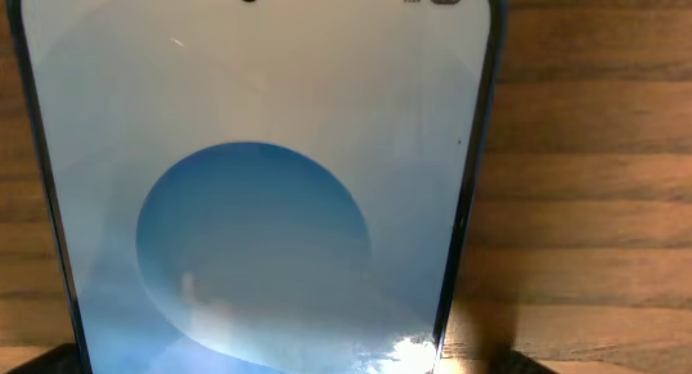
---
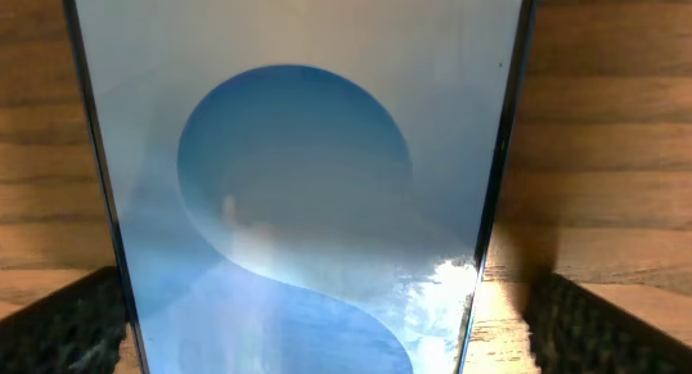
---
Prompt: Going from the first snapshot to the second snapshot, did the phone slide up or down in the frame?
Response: up

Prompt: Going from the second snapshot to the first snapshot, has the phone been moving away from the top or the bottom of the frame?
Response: the top

